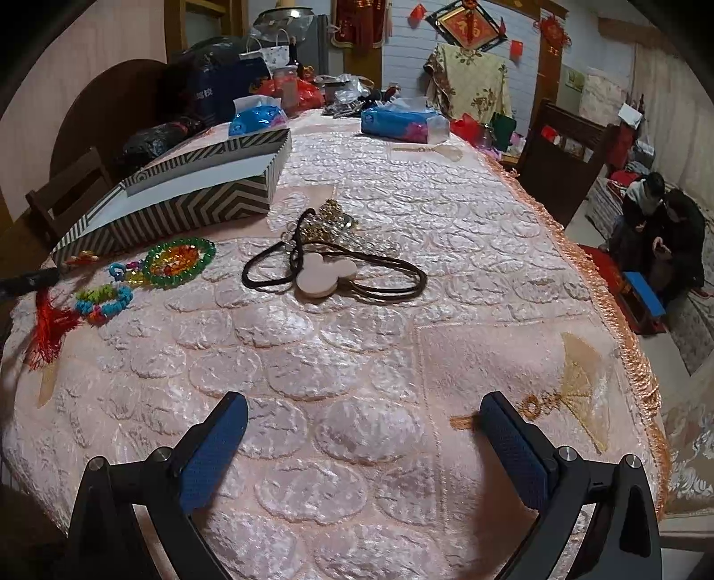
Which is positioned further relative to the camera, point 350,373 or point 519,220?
point 519,220

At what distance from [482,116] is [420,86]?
0.709 m

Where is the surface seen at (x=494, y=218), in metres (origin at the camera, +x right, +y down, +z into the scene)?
(0.123, -0.090, 0.218)

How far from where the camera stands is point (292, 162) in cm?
32.1

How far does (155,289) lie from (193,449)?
15.4 centimetres

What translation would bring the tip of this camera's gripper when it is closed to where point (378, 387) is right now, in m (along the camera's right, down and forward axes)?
(0.007, -0.005, -0.011)

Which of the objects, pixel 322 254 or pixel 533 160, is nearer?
pixel 322 254

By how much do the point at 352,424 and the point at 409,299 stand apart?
0.078 metres

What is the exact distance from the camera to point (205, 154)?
0.333 meters

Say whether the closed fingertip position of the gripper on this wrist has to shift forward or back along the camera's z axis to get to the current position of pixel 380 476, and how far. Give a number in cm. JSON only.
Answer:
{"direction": "back", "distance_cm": 3.7}

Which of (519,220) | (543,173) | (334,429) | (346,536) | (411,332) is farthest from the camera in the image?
(543,173)

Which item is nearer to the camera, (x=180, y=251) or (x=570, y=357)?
(x=570, y=357)

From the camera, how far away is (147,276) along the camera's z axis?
16.5cm

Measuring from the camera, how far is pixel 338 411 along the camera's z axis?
111mm

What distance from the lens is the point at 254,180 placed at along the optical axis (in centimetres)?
18.9

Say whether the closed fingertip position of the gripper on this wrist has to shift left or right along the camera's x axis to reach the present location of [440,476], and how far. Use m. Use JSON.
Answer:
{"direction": "right", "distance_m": 0.031}

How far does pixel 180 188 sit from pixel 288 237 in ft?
0.826

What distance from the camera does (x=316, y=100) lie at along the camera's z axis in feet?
2.179

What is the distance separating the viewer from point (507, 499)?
8.0cm

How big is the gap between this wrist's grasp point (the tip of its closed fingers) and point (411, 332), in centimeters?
3.9

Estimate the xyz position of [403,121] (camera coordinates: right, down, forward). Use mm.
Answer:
(72, -318, 363)

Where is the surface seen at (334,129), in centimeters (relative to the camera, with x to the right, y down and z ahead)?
(-4.9, -38.2, 46.5)

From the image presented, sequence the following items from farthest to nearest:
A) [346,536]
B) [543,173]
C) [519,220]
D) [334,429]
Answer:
[543,173], [519,220], [334,429], [346,536]

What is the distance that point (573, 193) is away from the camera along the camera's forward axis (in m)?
0.525

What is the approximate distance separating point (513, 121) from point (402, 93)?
1.286 metres

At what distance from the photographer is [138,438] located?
0.094 m

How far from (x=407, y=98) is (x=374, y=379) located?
1.537 feet
